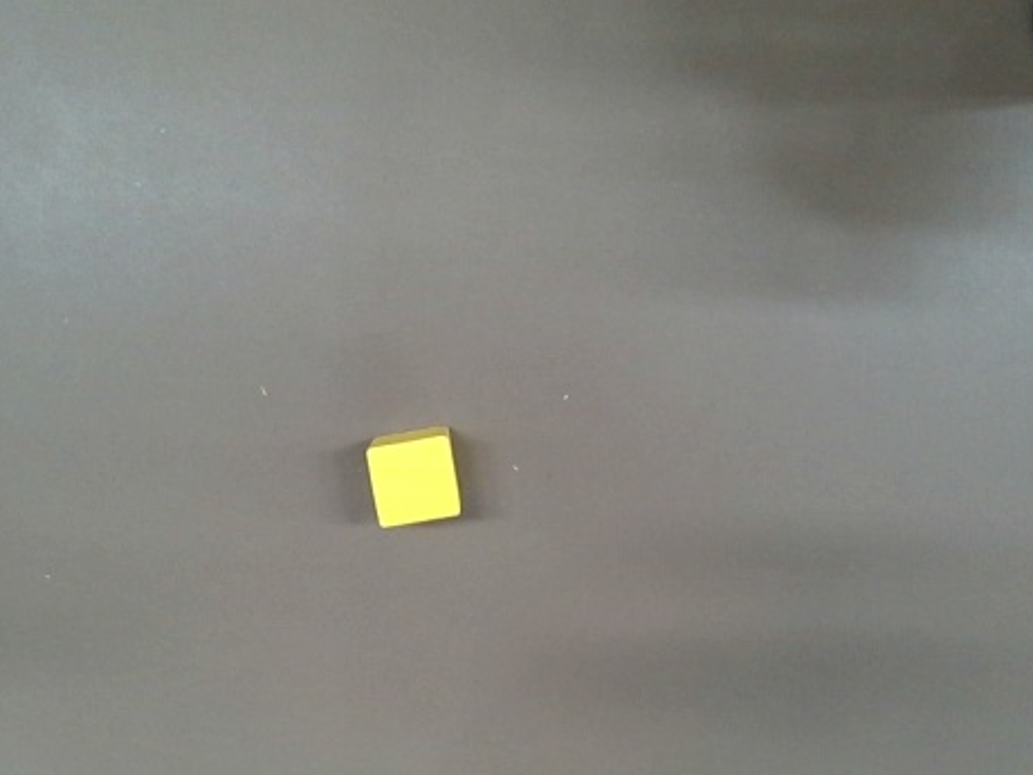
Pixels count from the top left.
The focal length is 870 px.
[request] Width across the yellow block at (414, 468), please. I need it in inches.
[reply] 2.0
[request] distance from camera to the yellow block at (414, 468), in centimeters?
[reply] 51.5
